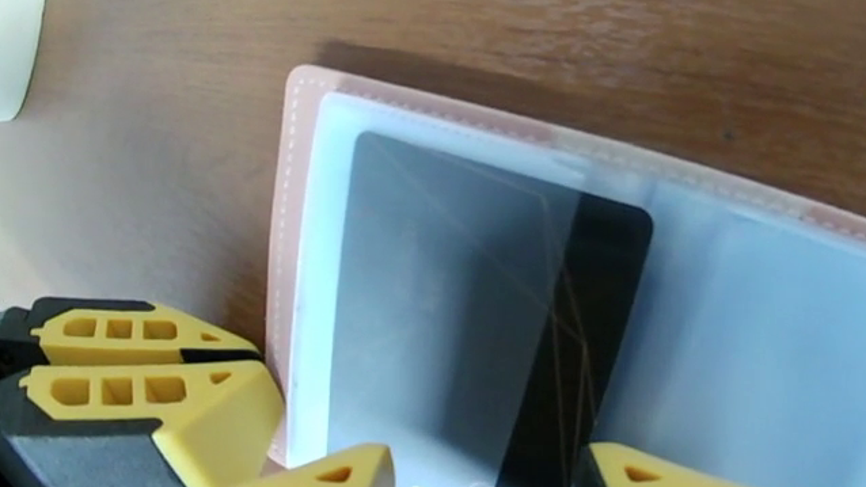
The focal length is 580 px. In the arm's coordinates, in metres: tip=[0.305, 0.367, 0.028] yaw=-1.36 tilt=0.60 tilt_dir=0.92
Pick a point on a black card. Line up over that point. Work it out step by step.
Black card: pixel (517, 314)
Going straight down, the gripper lands at: (542, 424)
Error right in the image ≈ -0.005 m
Error up in the image ≈ 0.021 m
Image right, in the arm's axes = (cos(yaw), sin(yaw)) = (cos(-1.36), sin(-1.36)) = (0.209, -0.978)
Image up, in the arm's axes = (-sin(yaw), cos(yaw)) = (0.978, 0.209)
Move = error right × image right + error up × image up = -0.005 × (0.209, -0.978) + 0.021 × (0.978, 0.209) = (0.019, 0.009) m
Goal = tip + move = (0.305, 0.367) + (0.019, 0.009) = (0.324, 0.376) m
Distance to move = √(0.019² + 0.009²) = 0.021 m
Lined up before the move (within 0.02 m)? 0.021 ≥ 0.02, so no
